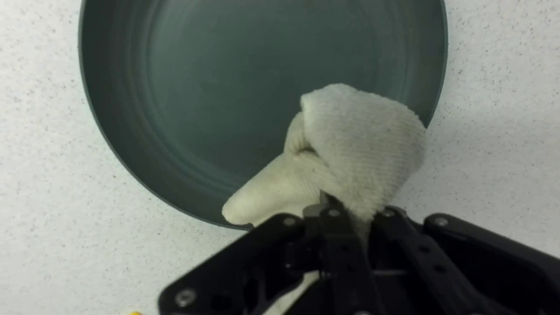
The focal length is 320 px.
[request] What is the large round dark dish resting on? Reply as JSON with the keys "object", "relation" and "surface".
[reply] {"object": "round dark dish", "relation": "on", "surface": "white speckled countertop"}
[request] Does the plate near (244, 65) lie beyond 0.5 meters of the camera? Yes or no?
[reply] no
[request] need distance the point at (336, 179) to the plate near (244, 65)
[reply] ~0.147 meters
[request] Guess how far the point at (323, 201) is from the lens.
[reply] ~0.151 meters
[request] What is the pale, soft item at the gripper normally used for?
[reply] It is normally used for wiping or drying things.
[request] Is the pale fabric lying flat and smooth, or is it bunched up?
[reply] The pale fabric is bunched up.
